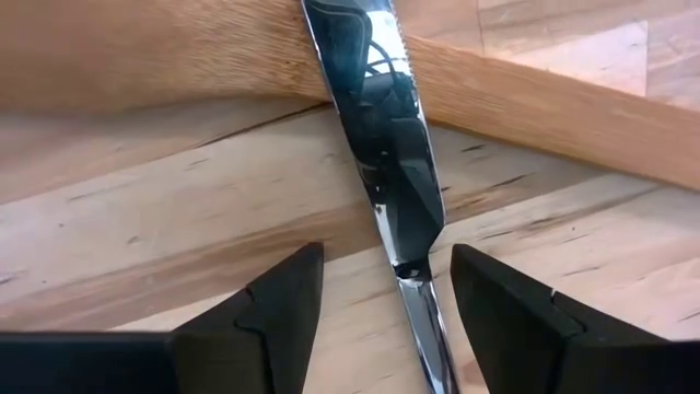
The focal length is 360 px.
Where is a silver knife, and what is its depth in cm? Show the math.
Location: (382, 164)
Edge pixels: (369, 199), (438, 179)
Size in the image = √((438 - 369)² + (199 - 179)²) = 72 px
Real size ≈ 1.9 cm
Depth = focal length × real size / size in the image = 360 × 1.9 / 72 = 9.5 cm
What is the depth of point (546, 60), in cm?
10.0
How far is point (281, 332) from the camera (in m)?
0.066
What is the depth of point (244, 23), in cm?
8.2
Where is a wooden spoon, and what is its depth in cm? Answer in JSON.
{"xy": [525, 104], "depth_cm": 9.9}
